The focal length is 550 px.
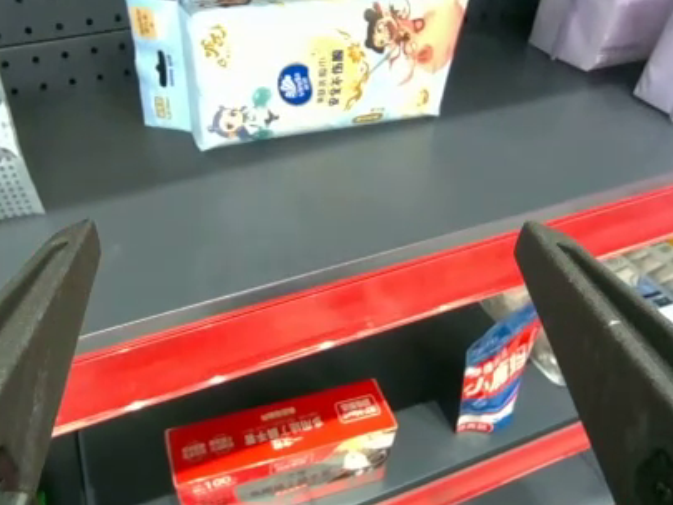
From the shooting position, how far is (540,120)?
1.585ft

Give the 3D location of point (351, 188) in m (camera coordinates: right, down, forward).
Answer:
(0.009, -0.045, 0.393)

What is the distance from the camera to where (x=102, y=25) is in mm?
455

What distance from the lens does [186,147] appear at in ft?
1.386

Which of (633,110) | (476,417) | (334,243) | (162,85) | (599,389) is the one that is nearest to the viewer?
(599,389)

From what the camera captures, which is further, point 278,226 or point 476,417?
point 476,417

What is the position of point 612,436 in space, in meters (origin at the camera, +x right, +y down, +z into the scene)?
(0.047, 0.032, 0.100)

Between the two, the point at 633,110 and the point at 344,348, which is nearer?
the point at 633,110

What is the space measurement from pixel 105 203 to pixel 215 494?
0.339m

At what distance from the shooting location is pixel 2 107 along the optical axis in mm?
302

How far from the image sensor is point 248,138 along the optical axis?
0.418m

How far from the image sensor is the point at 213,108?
391mm

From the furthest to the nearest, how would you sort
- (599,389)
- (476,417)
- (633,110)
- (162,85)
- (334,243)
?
1. (476,417)
2. (633,110)
3. (162,85)
4. (334,243)
5. (599,389)

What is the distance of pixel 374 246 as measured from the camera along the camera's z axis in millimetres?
344

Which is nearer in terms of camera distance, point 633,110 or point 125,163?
point 125,163

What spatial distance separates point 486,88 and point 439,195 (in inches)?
7.25

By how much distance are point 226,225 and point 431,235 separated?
0.434ft

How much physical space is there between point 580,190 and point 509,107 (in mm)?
130

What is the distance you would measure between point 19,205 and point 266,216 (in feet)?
0.546

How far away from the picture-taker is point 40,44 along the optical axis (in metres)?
0.442

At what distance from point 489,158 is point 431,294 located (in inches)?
5.36

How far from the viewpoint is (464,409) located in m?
0.684

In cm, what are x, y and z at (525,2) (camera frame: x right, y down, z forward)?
(21.0, -28.1, 64.2)
